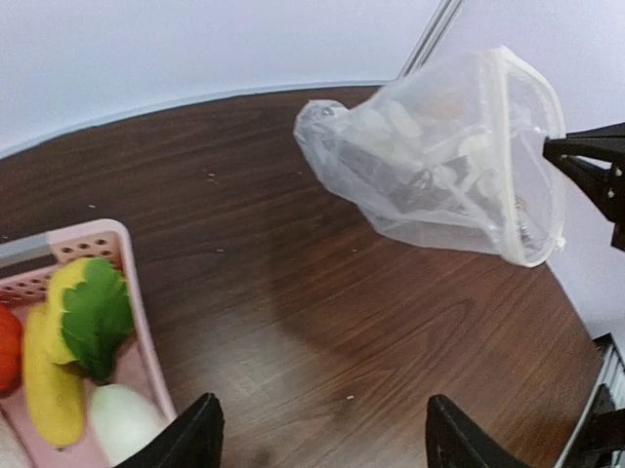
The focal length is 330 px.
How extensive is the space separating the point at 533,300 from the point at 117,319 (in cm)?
53.7

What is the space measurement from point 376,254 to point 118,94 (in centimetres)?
40.3

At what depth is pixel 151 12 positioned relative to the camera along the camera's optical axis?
29.3 centimetres

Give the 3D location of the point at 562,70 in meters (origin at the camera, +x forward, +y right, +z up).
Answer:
(0.407, 0.419, 0.300)

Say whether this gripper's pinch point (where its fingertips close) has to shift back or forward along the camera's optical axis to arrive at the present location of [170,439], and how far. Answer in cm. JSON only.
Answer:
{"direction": "back", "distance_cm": 2.9}

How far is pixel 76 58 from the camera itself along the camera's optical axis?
0.277 meters

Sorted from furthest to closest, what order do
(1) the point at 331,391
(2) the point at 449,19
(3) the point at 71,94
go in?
(2) the point at 449,19 → (3) the point at 71,94 → (1) the point at 331,391

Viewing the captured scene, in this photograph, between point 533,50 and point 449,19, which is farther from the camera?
point 449,19

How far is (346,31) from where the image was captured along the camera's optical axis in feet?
1.583

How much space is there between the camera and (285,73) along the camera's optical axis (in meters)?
0.500

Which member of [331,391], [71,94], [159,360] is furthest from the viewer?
[71,94]

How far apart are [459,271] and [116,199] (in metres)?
0.428

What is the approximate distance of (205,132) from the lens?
0.396 metres

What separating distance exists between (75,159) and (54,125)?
0.084 m

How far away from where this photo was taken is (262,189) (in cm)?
37.7

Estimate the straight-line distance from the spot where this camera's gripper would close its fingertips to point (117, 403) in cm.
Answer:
17.6

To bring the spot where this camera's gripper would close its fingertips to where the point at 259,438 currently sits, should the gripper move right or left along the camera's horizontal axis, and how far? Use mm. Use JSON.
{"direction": "left", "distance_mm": 53}

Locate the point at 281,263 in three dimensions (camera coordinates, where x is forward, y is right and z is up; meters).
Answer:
(0.335, -0.040, -0.020)

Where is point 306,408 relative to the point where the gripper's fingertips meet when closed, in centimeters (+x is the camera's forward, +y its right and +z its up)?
(17.5, -1.4, -9.3)

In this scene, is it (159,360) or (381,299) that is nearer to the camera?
(159,360)

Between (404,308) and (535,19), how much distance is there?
55.7 centimetres

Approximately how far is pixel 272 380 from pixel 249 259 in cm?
12.2

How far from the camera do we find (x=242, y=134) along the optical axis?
0.415 meters

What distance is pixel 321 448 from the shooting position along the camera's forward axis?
0.252 m

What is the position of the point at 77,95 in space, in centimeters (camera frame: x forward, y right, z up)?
(31.6, -31.6, 19.4)

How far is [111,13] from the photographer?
0.262m
